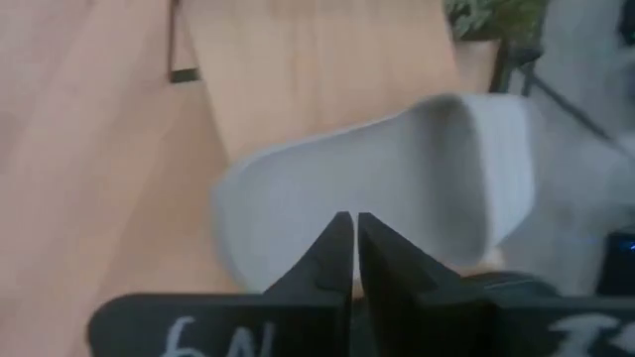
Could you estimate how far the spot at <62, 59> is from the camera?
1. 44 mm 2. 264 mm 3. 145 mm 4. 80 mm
2
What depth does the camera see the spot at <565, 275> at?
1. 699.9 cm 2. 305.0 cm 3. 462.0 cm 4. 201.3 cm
4
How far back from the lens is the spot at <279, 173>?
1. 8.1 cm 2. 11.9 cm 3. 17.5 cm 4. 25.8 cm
3
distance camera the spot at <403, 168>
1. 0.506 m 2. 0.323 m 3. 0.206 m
3
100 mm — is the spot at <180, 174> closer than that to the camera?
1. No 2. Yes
1
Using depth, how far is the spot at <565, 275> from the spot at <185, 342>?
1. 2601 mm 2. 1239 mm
1
